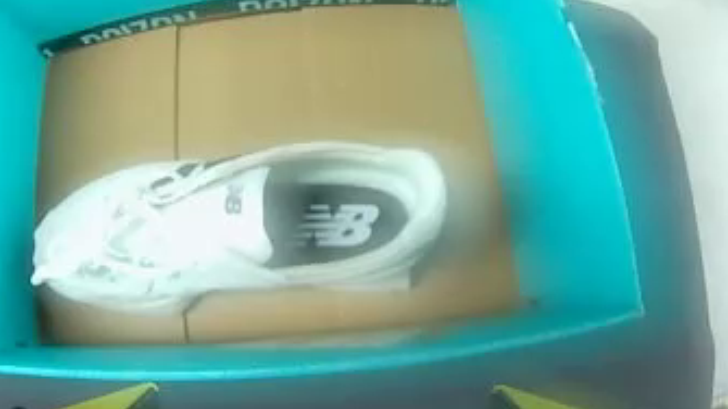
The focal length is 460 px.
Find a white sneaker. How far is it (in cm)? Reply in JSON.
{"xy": [155, 238], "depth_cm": 24.9}
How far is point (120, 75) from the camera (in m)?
0.36
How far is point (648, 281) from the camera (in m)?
0.33
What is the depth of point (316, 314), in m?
0.33
